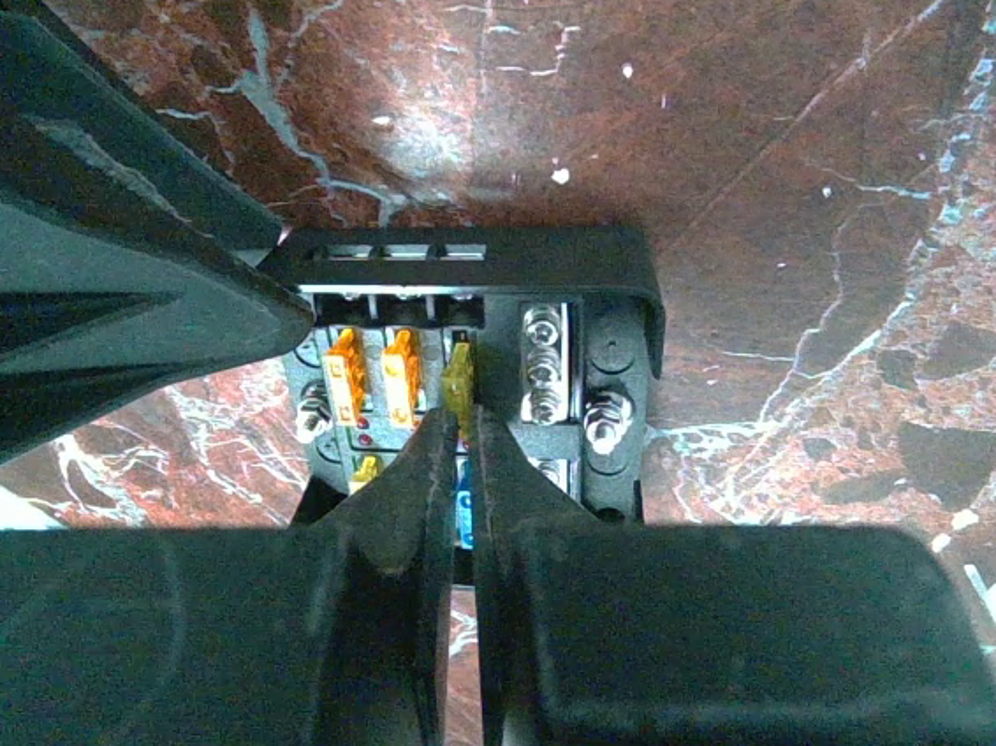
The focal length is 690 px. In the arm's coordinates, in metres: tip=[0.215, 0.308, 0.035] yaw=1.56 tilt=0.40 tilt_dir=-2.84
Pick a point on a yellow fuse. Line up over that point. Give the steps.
Yellow fuse: pixel (461, 373)
Where the gripper would land: (462, 348)
Offset right in the picture ≈ 0.005 m
Offset up in the picture ≈ 0.011 m (measured in the arm's xy plane; from this camera angle, the point appears below the landing spot)
Picture right, in the arm's axes = (cos(yaw), sin(yaw)) = (cos(1.56), sin(1.56)) = (0.011, 1.000)
Picture up, in the arm's axes = (-sin(yaw), cos(yaw)) = (-1.000, 0.011)
Move = offset right · picture right + offset up · picture up = 0.005 · (0.011, 1.000) + 0.011 · (-1.000, 0.011) = (-0.011, 0.005) m
Goal = tip + move = (0.215, 0.308) + (-0.011, 0.005) = (0.204, 0.313) m
Length of the move = √((-0.011)² + 0.005²) = 0.012 m
Lined up already (within 0.02 m)? 0.012 < 0.02, so yes
